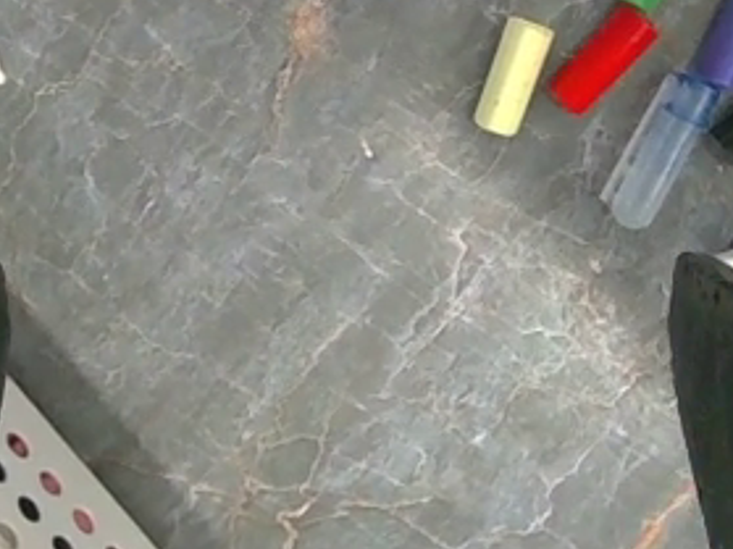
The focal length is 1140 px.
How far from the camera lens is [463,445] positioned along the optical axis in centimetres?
34.3

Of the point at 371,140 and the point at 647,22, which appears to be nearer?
the point at 647,22

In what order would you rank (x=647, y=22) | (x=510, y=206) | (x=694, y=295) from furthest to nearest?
(x=510, y=206) → (x=647, y=22) → (x=694, y=295)

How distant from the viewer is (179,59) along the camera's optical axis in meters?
0.32

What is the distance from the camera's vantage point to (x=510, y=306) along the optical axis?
1.076ft

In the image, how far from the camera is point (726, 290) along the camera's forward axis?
128mm

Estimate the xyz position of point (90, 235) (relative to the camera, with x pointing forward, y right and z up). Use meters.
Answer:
(0.341, -0.083, 0.012)

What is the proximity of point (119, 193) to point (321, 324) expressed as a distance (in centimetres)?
7.1

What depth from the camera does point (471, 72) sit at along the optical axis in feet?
1.01

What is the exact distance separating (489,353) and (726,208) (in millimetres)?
78

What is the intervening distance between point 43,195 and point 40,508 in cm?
9.0

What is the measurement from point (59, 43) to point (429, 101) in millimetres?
109

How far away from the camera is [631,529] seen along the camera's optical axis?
343 millimetres

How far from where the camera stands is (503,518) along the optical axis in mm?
349

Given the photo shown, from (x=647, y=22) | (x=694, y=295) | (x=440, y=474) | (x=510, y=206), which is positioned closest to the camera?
(x=694, y=295)

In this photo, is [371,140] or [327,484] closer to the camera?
[371,140]

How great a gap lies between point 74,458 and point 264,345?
0.07 meters

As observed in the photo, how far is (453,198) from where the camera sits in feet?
1.05

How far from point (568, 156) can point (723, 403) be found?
0.624 feet

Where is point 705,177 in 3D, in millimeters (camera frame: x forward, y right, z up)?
(308, 92, 27)

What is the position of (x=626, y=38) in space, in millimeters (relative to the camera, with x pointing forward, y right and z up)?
(290, 67, 61)

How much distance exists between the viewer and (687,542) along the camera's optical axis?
34.2 cm
